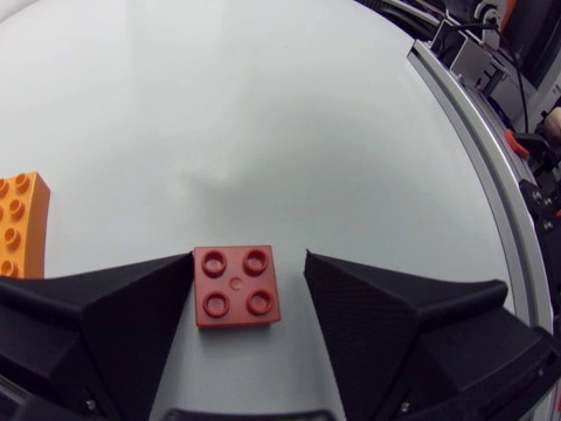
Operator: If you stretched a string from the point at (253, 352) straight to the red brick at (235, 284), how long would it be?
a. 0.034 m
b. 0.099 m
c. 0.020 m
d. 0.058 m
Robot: a
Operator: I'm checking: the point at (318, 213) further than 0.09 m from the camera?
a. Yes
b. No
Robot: a
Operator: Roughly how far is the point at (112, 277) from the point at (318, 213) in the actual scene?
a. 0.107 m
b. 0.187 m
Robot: a
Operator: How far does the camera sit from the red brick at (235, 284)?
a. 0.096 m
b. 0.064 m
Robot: a
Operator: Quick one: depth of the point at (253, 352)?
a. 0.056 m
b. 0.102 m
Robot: b
